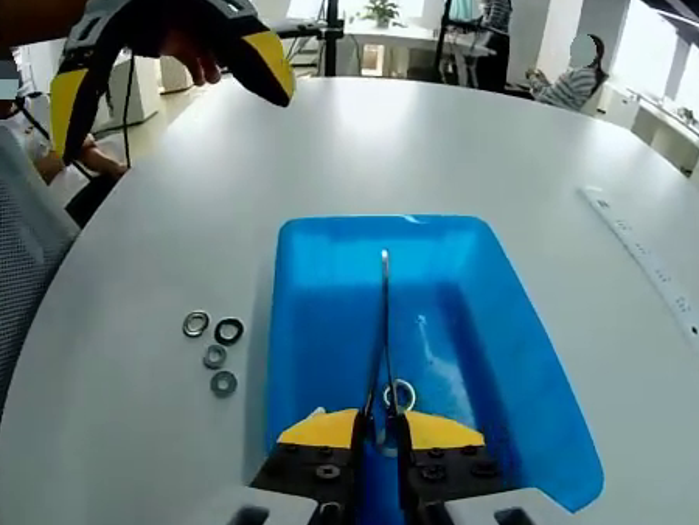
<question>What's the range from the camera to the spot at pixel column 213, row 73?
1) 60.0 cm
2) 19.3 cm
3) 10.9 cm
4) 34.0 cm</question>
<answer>2</answer>
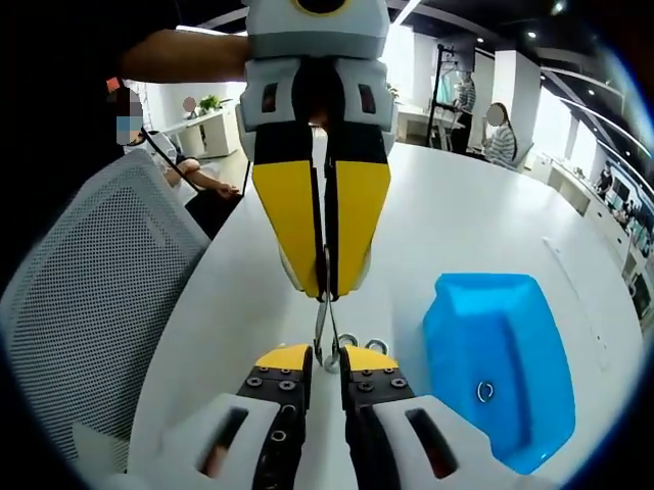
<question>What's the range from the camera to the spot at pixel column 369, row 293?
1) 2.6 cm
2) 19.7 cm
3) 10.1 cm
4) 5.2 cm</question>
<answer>2</answer>
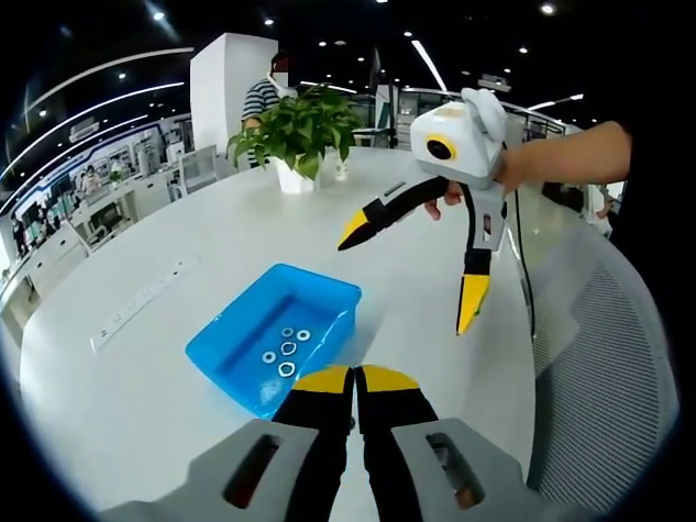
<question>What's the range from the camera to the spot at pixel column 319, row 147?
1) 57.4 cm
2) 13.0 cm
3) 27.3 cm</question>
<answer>1</answer>
